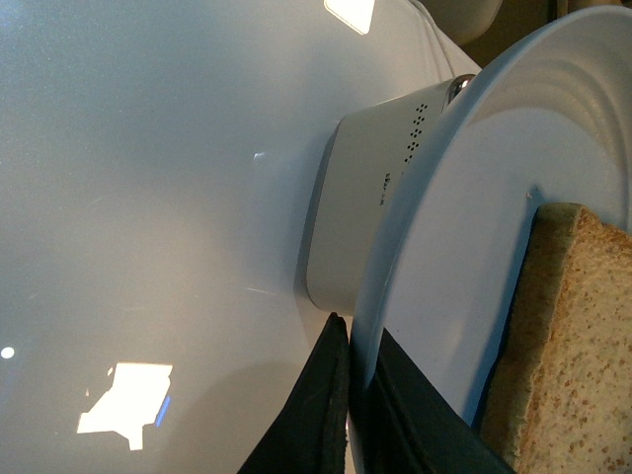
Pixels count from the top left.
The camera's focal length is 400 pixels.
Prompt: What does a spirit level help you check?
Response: Whether a surface is level

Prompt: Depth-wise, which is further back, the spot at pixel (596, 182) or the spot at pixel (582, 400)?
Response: The spot at pixel (596, 182)

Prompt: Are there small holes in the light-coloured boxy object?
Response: Yes, there are.

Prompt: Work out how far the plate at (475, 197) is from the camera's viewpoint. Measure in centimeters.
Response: 12.7 cm

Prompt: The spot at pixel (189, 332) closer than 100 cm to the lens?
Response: Yes

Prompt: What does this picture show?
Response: A black gripper is at the rim of a pale plate with a slice of bread on it, above a smooth grey surface where a light-coloured box with small holes also sits.

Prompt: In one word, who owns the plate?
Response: Unknown; the photo can't tell me that.

